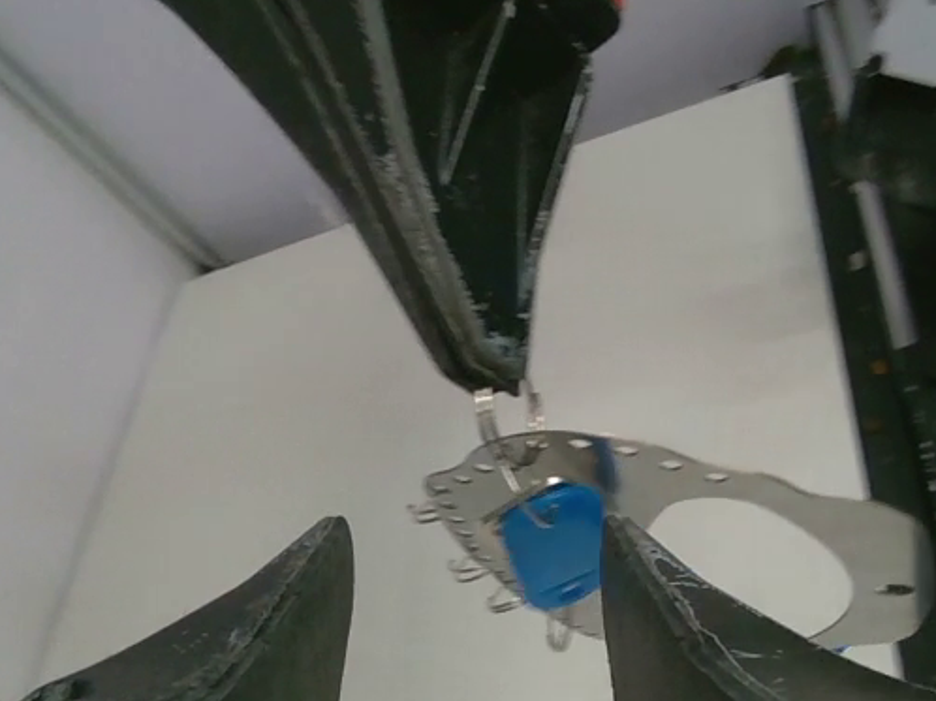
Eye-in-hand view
the blue tag separation from fingertips: 2.2 centimeters
